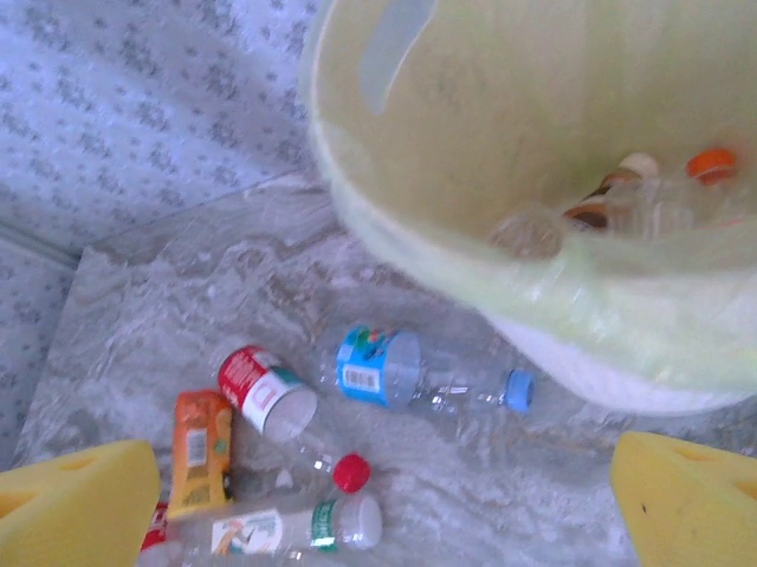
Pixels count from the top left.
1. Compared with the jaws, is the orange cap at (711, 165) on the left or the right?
right
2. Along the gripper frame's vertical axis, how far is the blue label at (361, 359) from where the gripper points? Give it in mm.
159 mm down
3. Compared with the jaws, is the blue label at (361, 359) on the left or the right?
left
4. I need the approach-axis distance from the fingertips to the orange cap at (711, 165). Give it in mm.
about 290 mm
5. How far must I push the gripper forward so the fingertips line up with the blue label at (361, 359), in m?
about 0.267 m
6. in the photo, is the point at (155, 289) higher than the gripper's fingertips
yes
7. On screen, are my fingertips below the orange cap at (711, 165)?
yes
